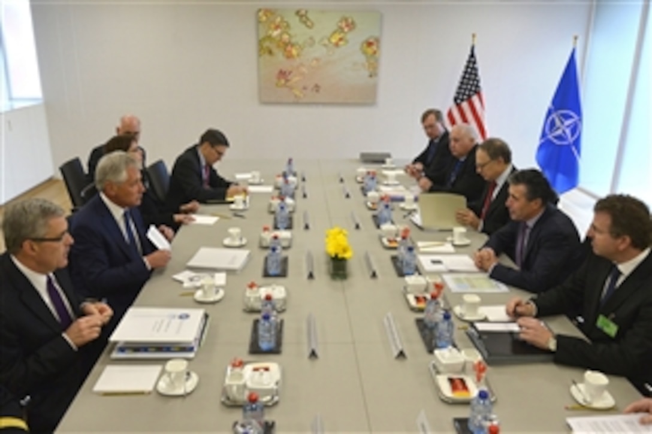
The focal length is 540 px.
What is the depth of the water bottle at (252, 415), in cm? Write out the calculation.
Opposite edges: (258, 394), (258, 433)
Real size ≈ 11.8 cm
Apparent size = 433 − 394 = 39 px
Distance = focal length × real size / apparent size = 540 × 11.8 / 39 = 163.4 cm
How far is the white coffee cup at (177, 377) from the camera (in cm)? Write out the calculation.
Opposite edges: (176, 358), (176, 389)
Real size ≈ 10.1 cm
Apparent size = 389 − 358 = 31 px
Distance = focal length × real size / apparent size = 540 × 10.1 / 31 = 175.9 cm
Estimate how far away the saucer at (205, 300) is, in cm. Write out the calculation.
Opposite edges: (193, 297), (224, 294)
Real size ≈ 13.8 cm
Apparent size = √((224 − 193)² + (297 − 294)²) = 31 px
Distance = focal length × real size / apparent size = 540 × 13.8 / 31 = 240.4 cm
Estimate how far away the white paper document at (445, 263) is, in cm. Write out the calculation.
Opposite edges: (419, 262), (474, 262)
Real size ≈ 28.8 cm
Apparent size = 474 − 419 = 55 px
Distance = focal length × real size / apparent size = 540 × 28.8 / 55 = 282.8 cm
